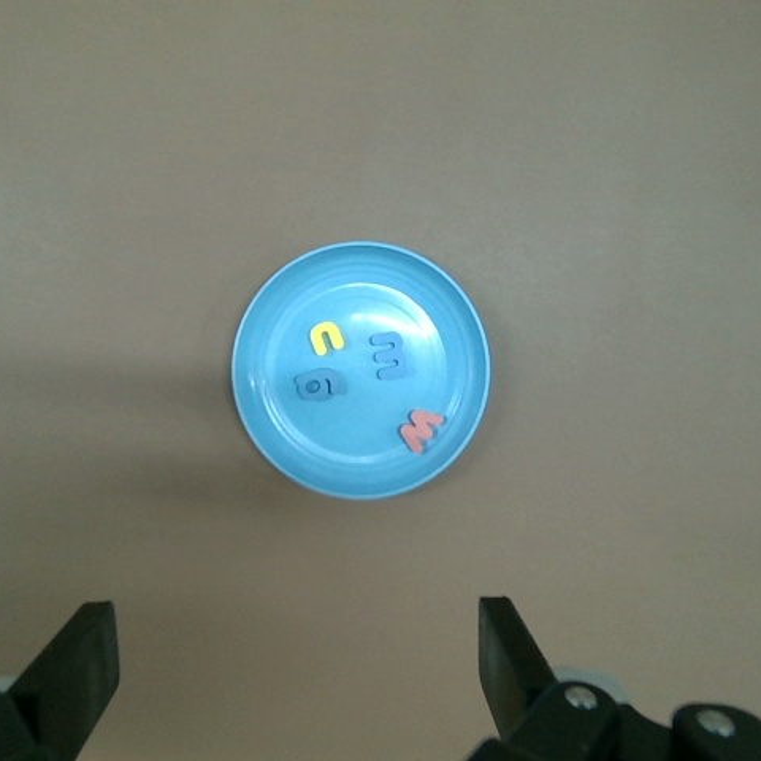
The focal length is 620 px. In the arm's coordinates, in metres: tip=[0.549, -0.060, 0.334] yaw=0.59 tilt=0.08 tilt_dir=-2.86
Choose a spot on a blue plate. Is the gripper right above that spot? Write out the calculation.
Blue plate: pixel (319, 447)
Where the gripper would land: (352, 419)
Offset right in the image: about -0.026 m
Offset up in the image: about -0.022 m
Image right, in the arm's axes = (cos(yaw), sin(yaw)) = (cos(0.59), sin(0.59)) = (0.831, 0.556)
Image up, in the arm's axes = (-sin(yaw), cos(yaw)) = (-0.556, 0.831)
Move = offset right * image right + offset up * image up = -0.026 * (0.831, 0.556) + (-0.022) * (-0.556, 0.831) = (-0.009, -0.033) m
Target = tip + move = (0.549, -0.060) + (-0.009, -0.033) = (0.540, -0.093) m
Distance to move = sqrt((-0.009)^2 + (-0.033)^2) = 0.034 m
Lined up (within 0.02 m)? 0.034 >= 0.02, so no
